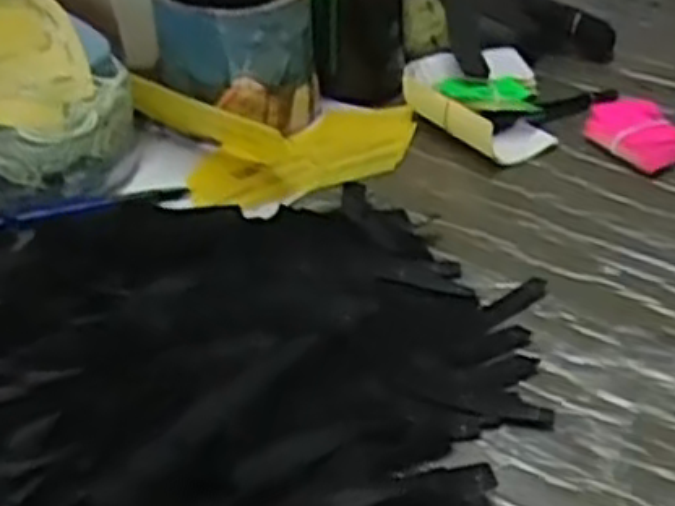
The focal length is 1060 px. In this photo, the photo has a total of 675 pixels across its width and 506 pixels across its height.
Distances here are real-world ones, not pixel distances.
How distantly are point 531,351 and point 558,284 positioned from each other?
6.4 centimetres

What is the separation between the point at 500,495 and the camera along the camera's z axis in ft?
1.594

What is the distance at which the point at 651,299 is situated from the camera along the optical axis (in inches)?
23.91

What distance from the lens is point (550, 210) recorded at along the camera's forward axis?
26.44 inches

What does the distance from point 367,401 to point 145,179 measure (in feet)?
0.845

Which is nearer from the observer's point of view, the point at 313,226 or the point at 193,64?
the point at 313,226

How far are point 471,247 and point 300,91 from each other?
18.1 centimetres

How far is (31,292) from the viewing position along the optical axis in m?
0.570

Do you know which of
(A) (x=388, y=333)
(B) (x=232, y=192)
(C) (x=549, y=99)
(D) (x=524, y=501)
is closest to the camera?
(D) (x=524, y=501)

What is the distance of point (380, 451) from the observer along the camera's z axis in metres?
0.505

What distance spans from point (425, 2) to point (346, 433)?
417 mm

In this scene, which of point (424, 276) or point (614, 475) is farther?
point (424, 276)

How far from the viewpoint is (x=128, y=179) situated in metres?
0.700

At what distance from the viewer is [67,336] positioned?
0.552 meters

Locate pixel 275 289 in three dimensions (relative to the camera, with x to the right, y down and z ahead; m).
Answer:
(-0.032, 0.019, 0.562)

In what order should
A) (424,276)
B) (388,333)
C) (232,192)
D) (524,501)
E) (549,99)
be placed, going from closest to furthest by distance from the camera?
(524,501) < (388,333) < (424,276) < (232,192) < (549,99)

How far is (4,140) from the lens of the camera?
0.659 m

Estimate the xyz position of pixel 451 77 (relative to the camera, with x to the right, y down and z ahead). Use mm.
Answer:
(83, -128, 764)

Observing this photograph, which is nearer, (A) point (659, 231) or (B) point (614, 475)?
(B) point (614, 475)

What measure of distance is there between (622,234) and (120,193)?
1.040 ft

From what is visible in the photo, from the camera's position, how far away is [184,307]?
1.819ft

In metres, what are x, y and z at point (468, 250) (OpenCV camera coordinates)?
(0.080, -0.001, 0.644)

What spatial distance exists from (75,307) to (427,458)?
19.9 centimetres
